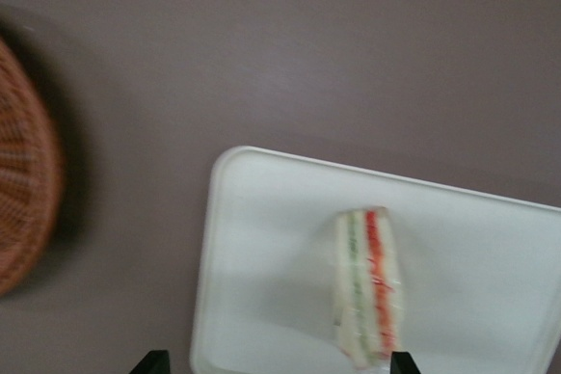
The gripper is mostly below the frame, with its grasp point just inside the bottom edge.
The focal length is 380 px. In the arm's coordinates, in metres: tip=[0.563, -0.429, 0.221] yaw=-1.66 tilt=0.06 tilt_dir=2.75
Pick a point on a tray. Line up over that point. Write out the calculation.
Tray: at (288, 232)
Going straight down, the gripper lands at: (301, 239)
Gap right in the picture ≈ -0.013 m
Gap up in the picture ≈ 0.007 m
Picture right, in the arm's axes = (cos(yaw), sin(yaw)) = (cos(-1.66), sin(-1.66)) = (-0.089, -0.996)
Picture up, in the arm's axes = (-sin(yaw), cos(yaw)) = (0.996, -0.089)
Move = gap right × picture right + gap up × picture up = -0.013 × (-0.089, -0.996) + 0.007 × (0.996, -0.089) = (0.008, 0.012) m
New position = tip + move = (0.563, -0.429) + (0.008, 0.012) = (0.571, -0.417) m
Length of the move = √(0.008² + 0.012²) = 0.014 m
Lined up to begin with (within 0.02 m)? 0.014 < 0.02, so yes
